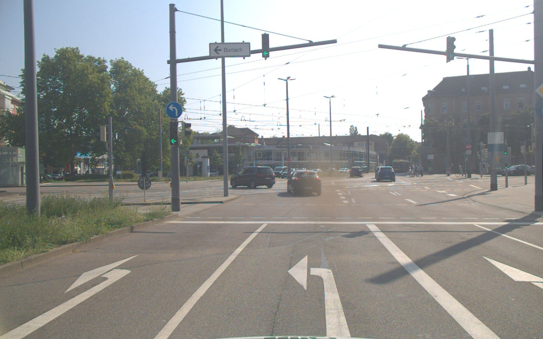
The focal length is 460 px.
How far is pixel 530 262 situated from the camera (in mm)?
7706

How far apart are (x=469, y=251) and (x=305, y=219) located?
5920 mm

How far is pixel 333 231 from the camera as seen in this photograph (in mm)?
11364

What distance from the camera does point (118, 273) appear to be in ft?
21.8

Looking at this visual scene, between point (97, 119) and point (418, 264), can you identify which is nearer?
point (418, 264)

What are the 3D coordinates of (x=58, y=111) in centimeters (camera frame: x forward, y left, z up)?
(6978, 3326, 811)

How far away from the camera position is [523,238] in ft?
34.5

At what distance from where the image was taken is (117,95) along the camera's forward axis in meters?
73.7

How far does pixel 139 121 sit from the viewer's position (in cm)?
7517

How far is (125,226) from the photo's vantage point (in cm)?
1119

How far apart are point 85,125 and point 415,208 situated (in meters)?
67.1

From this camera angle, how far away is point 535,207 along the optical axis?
18.0 meters

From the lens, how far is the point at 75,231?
896 centimetres

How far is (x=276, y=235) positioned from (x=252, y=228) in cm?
135

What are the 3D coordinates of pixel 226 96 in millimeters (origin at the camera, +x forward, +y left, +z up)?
(24140, 2588, 3543)

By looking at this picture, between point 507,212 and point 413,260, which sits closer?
point 413,260

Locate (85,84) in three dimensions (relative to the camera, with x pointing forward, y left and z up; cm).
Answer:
(6557, 2731, 1123)

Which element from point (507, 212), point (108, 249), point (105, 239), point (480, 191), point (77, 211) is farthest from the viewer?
point (480, 191)

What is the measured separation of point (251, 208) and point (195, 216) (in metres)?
3.42

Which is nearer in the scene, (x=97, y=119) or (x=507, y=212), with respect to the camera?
(x=507, y=212)

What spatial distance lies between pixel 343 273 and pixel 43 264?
4.75m

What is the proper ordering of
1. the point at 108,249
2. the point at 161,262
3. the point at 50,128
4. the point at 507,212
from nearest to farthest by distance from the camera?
the point at 161,262 → the point at 108,249 → the point at 507,212 → the point at 50,128

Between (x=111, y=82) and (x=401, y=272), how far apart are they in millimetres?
67487
